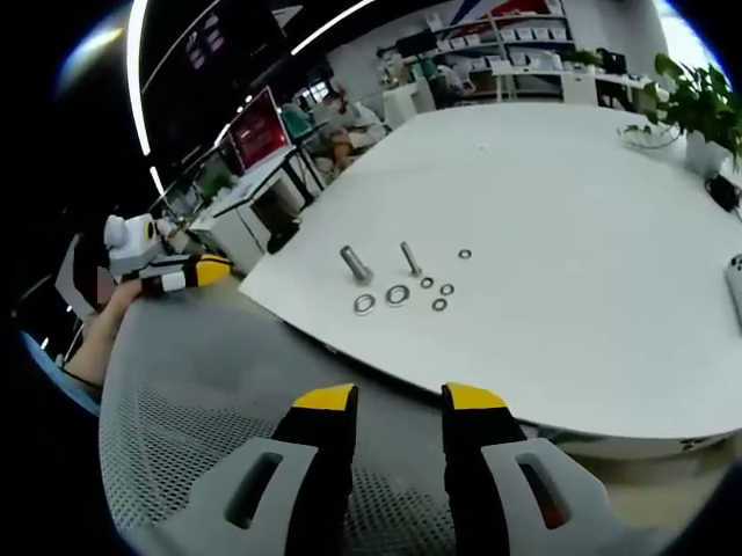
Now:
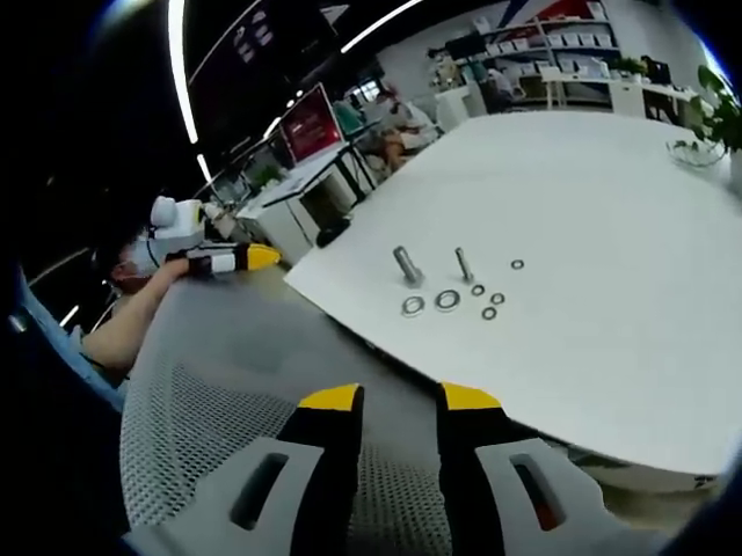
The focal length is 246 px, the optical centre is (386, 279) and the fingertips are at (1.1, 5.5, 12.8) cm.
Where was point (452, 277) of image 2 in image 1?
[400, 272]
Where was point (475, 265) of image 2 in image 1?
[423, 258]
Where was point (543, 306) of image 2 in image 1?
[494, 293]
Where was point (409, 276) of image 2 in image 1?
[358, 274]
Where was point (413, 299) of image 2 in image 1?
[363, 297]
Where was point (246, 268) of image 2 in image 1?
[196, 284]
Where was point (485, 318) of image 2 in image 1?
[435, 309]
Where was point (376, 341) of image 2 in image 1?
[335, 344]
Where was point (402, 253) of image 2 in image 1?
[349, 252]
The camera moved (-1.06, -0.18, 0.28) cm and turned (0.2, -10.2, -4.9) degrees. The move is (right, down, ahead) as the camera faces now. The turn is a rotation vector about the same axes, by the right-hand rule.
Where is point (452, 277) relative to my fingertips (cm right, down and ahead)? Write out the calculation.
In image 1: (400, 272)
Lens distortion: small
Without the rotation = (400, 272) rotated by (-0.2, 10.2, 4.9) degrees = (445, 276)
Disparity in x = 445 − 452 = -7 px, too small to triangulate
Estimated depth ≈ 36.2 cm
Right of the camera ≈ 10.0 cm
Down from the camera ≈ -0.3 cm
Offset = (right, down, depth) − fingertips = (10.0, -0.3, 36.2) − (1.1, 5.5, 12.8) = (8.9, -5.8, 23.4) cm
If I closed now, would that point be between the fingertips? no
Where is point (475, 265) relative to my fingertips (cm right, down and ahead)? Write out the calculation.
In image 1: (423, 258)
Lens distortion: small
Without the rotation = (423, 258) rotated by (-0.2, 10.2, 4.9) degrees = (471, 263)
Disparity in x = 471 − 475 = -4 px, too small to triangulate
Estimated depth ≈ 35.3 cm
Right of the camera ≈ 13.4 cm
Down from the camera ≈ -2.1 cm
Offset = (right, down, depth) − fingertips = (13.4, -2.1, 35.3) − (1.1, 5.5, 12.8) = (12.3, -7.6, 22.5) cm
If I closed now, would that point be between the fingertips? no
